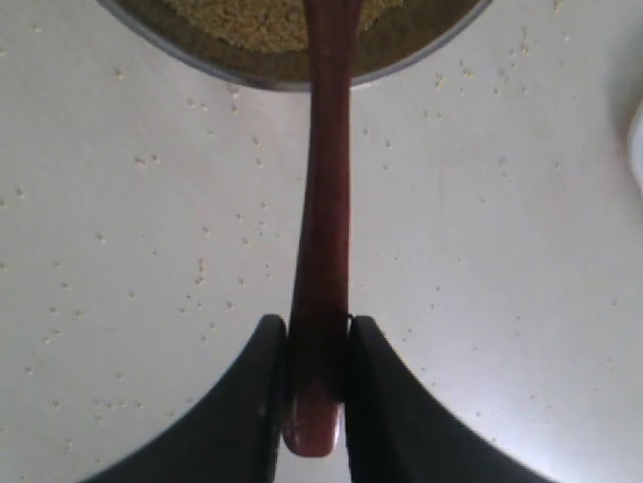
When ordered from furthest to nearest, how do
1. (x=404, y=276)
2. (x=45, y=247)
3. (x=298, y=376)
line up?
(x=404, y=276) > (x=45, y=247) > (x=298, y=376)

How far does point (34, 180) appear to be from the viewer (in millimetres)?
186

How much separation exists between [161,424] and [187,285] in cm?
8.1

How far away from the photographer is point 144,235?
0.682ft

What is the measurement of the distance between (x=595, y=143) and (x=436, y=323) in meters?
0.127

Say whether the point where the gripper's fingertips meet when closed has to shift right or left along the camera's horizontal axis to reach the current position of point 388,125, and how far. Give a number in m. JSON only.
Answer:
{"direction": "right", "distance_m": 0.031}

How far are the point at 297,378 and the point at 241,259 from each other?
0.409 feet

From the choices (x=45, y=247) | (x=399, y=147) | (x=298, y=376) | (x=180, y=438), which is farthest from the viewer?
(x=399, y=147)

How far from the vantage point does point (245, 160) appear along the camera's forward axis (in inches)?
8.17

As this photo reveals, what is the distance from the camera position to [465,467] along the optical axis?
6.3 centimetres

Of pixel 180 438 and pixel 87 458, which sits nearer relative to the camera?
pixel 180 438

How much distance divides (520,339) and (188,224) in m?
0.217

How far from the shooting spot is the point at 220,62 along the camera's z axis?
0.130 metres

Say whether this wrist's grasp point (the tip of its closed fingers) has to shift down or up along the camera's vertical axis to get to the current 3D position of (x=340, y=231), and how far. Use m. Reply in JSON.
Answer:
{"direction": "up", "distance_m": 0.029}

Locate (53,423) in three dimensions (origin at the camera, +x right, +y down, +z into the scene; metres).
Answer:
(-0.124, 0.094, 0.233)

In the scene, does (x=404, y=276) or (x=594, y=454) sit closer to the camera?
(x=404, y=276)

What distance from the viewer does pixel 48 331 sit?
8.41 inches

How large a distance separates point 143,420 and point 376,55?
0.207 metres

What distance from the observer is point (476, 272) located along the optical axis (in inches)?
10.80

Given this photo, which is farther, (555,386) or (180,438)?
(555,386)

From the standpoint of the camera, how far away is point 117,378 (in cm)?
23.3

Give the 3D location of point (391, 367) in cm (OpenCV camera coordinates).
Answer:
(1.3, 2.7, 9.2)

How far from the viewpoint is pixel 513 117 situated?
24.0cm

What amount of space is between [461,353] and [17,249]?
23.7 centimetres

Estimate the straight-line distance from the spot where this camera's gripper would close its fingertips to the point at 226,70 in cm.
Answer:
7.4

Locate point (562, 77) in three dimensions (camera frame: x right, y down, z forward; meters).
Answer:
(0.116, -0.068, 0.239)

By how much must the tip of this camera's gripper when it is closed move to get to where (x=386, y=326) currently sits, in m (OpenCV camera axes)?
(0.037, 0.026, 0.151)
